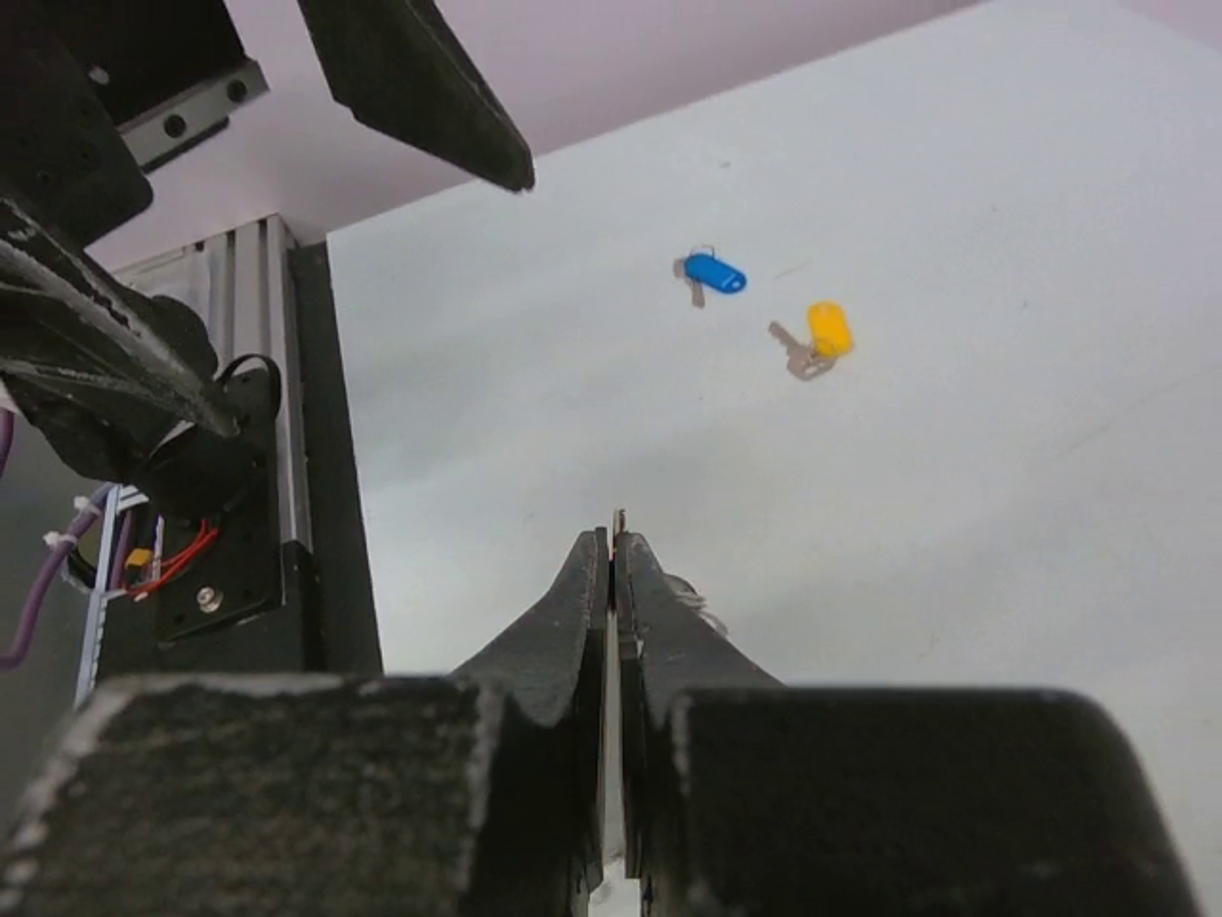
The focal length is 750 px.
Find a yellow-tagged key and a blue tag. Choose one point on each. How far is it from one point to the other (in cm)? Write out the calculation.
Yellow-tagged key: pixel (825, 316), depth ~ 46.6 cm
Blue tag: pixel (701, 268), depth ~ 51.0 cm
Gap in the image plane ~ 8.4 cm
Depth gap = 51.0 - 46.6 = 4.4 cm
Straight-line distance = sqrt(gap in the image plane**2 + depth gap**2) = sqrt(8.4**2 + 4.4**2) = 9.5 cm
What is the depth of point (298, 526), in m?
0.448
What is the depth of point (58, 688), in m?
0.407
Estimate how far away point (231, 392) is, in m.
0.508
